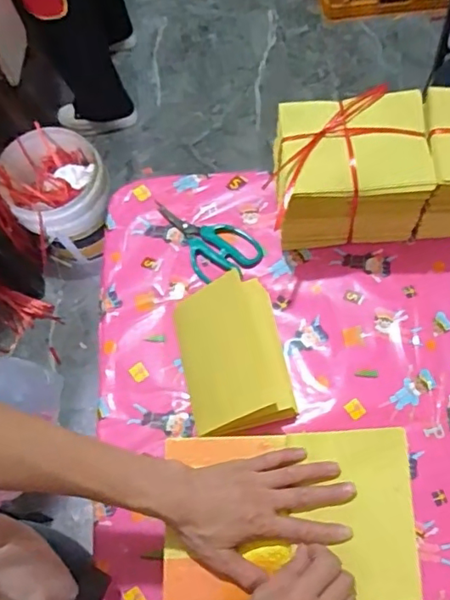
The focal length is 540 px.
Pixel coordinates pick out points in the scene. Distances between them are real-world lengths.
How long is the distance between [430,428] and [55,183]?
1165 millimetres

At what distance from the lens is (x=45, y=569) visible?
473 millimetres

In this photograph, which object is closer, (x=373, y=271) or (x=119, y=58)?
(x=373, y=271)

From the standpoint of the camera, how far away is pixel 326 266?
0.679m

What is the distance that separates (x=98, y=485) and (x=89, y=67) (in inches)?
65.43

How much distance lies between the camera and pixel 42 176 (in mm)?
1445

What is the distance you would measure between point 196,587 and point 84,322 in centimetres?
107.4

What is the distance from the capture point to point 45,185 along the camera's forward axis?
1.449m

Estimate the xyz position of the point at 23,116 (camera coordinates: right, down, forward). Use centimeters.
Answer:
(-57.1, -51.6, 170.7)

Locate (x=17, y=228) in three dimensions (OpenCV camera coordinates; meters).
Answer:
(-0.475, -0.158, 1.346)

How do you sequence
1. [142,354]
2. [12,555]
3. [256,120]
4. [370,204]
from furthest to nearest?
[256,120]
[142,354]
[370,204]
[12,555]

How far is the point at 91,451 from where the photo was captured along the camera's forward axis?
437 millimetres

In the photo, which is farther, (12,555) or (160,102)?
(160,102)

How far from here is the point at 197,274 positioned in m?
0.692

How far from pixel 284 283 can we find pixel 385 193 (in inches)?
6.46

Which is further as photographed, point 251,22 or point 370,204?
point 251,22

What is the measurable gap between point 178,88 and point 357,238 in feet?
4.073

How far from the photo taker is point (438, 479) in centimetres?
56.3

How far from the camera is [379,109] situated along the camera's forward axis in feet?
2.005

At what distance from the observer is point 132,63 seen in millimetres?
1787

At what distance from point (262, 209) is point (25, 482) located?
44.4 centimetres

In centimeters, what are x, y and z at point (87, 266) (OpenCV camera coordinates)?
(-36.7, -8.3, 154.8)

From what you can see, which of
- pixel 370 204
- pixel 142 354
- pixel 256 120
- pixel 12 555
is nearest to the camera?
pixel 12 555
